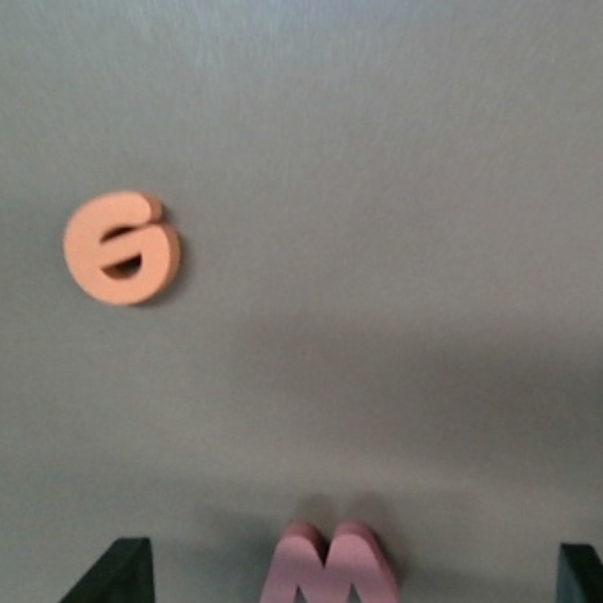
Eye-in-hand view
Along the gripper frame's vertical axis, how far is the pink letter at pixel <356, 564> from where the gripper points (meters)? Answer: Down 0.007 meters
Distance from the jaw tips to the pink letter at pixel <356, 564> along the approach axis (meters)? Answer: 0.010 meters
Find the left/right offset of the pink letter at pixel <356, 564> relative to the tips of the gripper. Use meters. Answer: Left 0.002 meters
